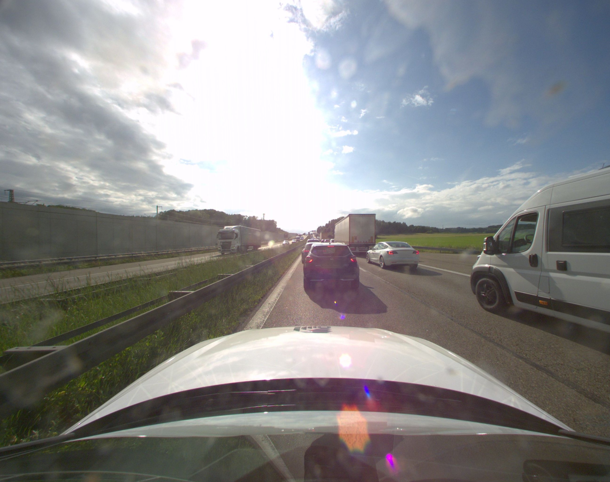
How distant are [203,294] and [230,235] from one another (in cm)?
3235

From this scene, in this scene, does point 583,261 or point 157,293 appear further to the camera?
point 157,293

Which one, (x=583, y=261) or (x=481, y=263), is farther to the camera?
(x=481, y=263)

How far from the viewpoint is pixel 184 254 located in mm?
33213

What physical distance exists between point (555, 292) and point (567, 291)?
16 centimetres

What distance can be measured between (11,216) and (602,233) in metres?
33.0

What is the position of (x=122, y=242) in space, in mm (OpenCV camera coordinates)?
(-24455, 337, 29828)

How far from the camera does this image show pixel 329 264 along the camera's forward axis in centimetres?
683

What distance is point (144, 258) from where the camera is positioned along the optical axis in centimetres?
2524

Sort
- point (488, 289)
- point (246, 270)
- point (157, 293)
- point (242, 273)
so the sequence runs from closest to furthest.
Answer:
point (157, 293), point (488, 289), point (242, 273), point (246, 270)

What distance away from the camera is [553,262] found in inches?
138

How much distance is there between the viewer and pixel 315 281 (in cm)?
678

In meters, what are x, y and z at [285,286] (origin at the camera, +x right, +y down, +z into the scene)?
(-0.80, 1.55, 7.69)

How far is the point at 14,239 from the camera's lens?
1907 cm

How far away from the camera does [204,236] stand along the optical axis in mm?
52647

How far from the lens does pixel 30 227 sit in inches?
793

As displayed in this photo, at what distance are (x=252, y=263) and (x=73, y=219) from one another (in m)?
27.0

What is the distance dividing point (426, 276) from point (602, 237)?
614cm

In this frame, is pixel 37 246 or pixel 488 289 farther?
pixel 37 246

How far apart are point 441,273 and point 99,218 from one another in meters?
34.9

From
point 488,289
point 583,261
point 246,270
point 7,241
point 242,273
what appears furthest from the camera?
point 7,241

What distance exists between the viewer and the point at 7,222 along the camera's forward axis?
734 inches

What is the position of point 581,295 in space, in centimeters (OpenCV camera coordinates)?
(373, 75, 313)
